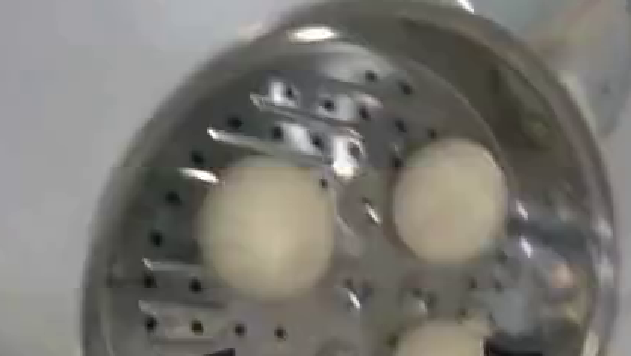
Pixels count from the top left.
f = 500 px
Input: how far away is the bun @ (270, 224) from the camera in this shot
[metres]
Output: The bun @ (270, 224) sits about 0.239 metres away.
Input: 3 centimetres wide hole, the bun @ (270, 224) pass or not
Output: nope
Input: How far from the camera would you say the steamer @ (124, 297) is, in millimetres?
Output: Approximately 262 millimetres.
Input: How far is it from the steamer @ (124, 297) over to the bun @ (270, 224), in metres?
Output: My estimate is 0.091 metres.
